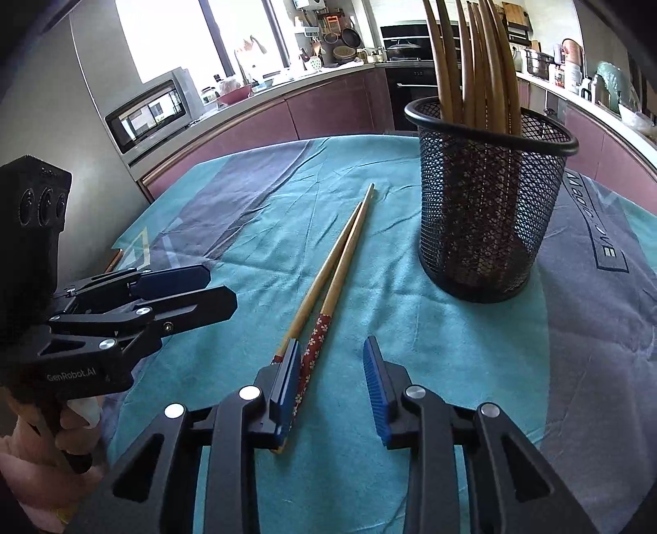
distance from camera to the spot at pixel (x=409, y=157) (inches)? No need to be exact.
10 inches from the camera.
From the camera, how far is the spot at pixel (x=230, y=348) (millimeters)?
Approximately 145 millimeters.
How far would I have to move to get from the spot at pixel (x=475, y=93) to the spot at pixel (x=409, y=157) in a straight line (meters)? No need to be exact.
They're about 0.15 meters apart.
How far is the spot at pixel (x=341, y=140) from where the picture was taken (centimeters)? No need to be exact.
Approximately 29 centimeters.
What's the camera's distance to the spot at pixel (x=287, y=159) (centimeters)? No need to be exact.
Maybe 30 centimeters.
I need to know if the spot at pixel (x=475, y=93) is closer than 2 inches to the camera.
No
